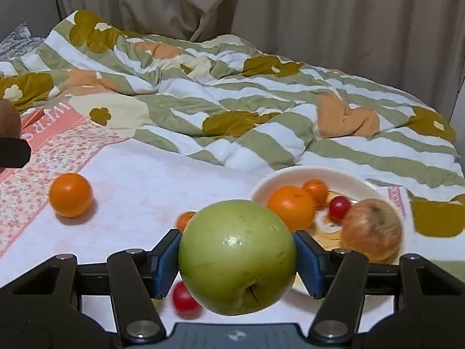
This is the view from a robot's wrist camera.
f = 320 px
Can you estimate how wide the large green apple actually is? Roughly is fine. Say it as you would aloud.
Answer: Five centimetres
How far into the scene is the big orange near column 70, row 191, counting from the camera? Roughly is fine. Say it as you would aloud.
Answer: Thirty-five centimetres
